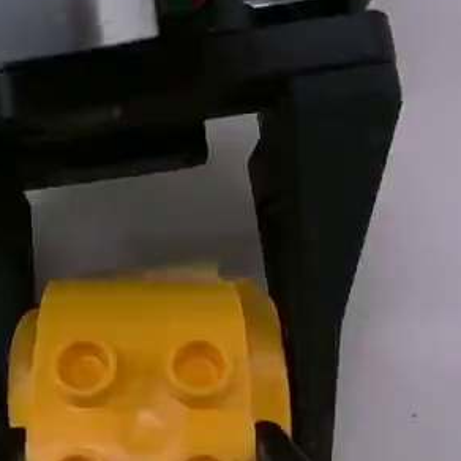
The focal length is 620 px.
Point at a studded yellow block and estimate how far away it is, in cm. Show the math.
Location: (144, 381)
Opposite edges: (27, 440), (253, 440)
Size in the image = 253 - 27 = 226 px
Physical size ~ 3.1 cm
Distance from the camera = focal length * physical size / size in the image = 620 * 3.1 / 226 = 8.5 cm
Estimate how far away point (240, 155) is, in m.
0.179
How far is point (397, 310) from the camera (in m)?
0.147
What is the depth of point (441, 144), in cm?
17.2
